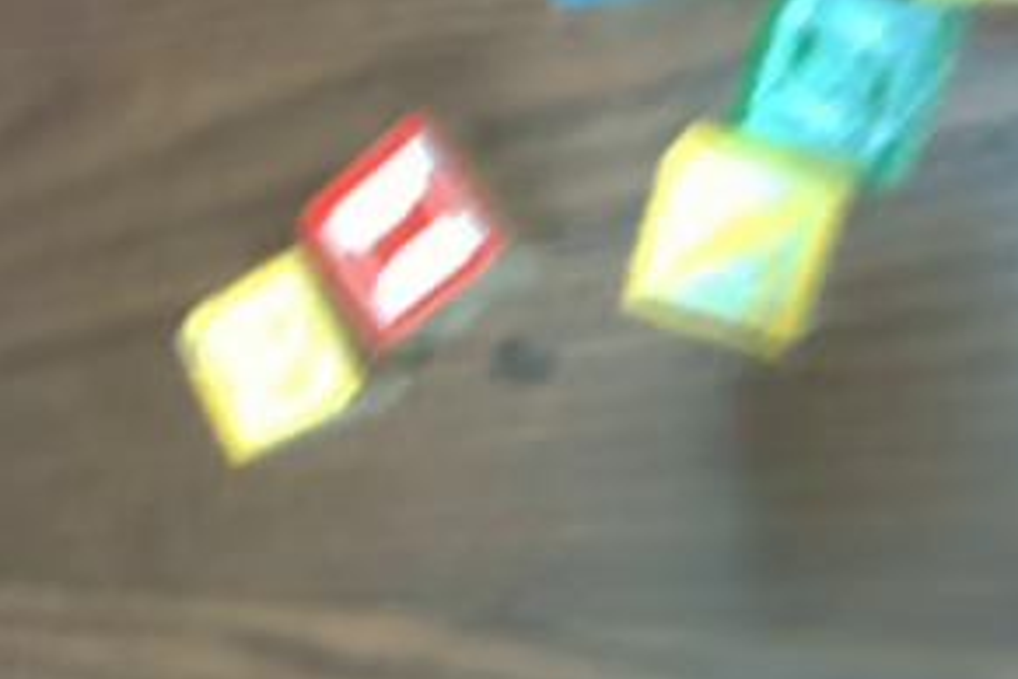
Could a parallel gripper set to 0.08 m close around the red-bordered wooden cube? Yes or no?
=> Yes.
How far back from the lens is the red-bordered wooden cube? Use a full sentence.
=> The camera's distance to the red-bordered wooden cube comes out to 0.205 m.
